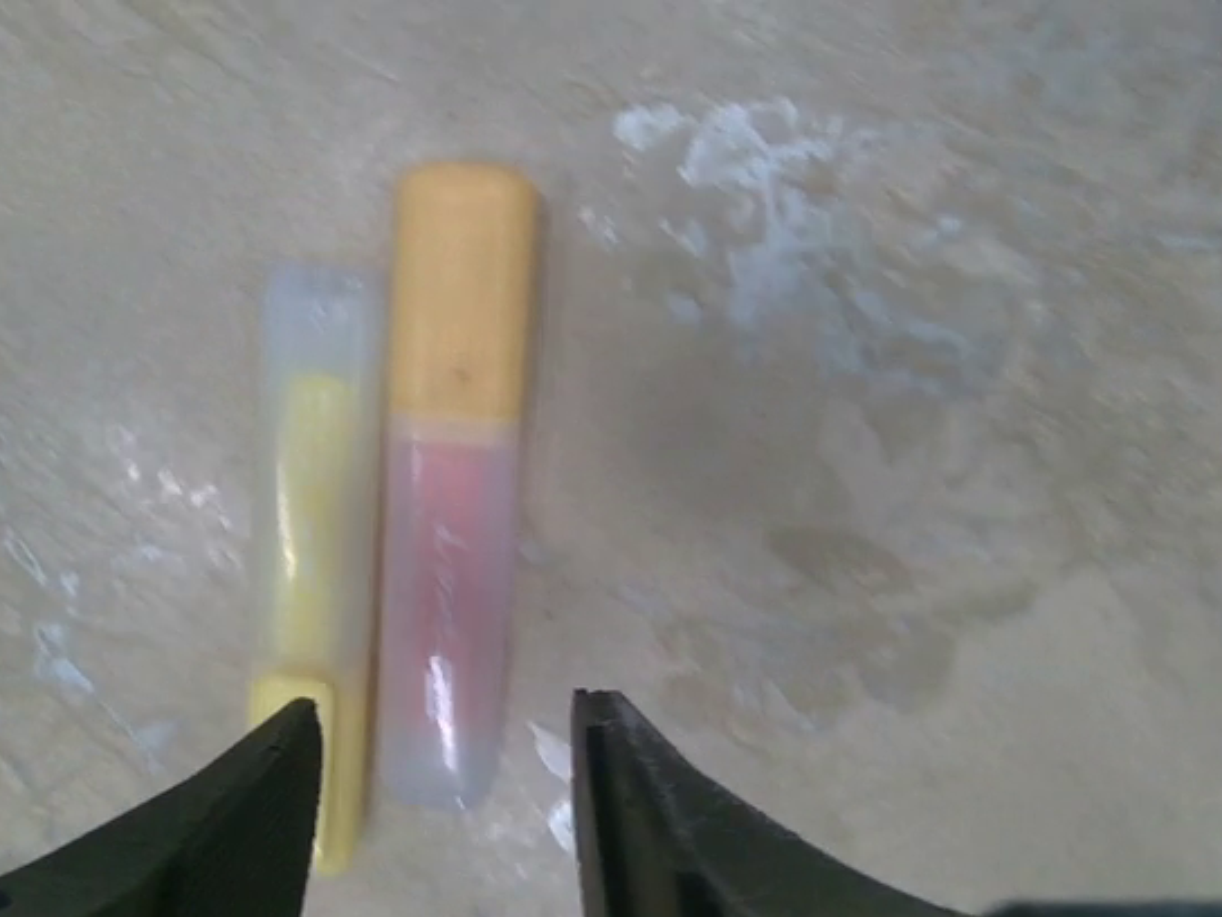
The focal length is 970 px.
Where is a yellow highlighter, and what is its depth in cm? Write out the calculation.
Pixel: (313, 529)
Endpoints: (275, 569), (373, 572)
Span in pixels = sqrt((373 - 275)^2 + (572 - 569)^2) = 98 px
True span ≈ 1.8 cm
Distance from the camera = focal length * true span / span in pixels = 970 * 1.8 / 98 = 17.8 cm
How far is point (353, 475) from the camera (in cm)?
17.1
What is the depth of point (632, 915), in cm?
9.2
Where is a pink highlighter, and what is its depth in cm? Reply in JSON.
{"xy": [454, 484], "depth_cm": 16.8}
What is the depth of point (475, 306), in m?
0.159
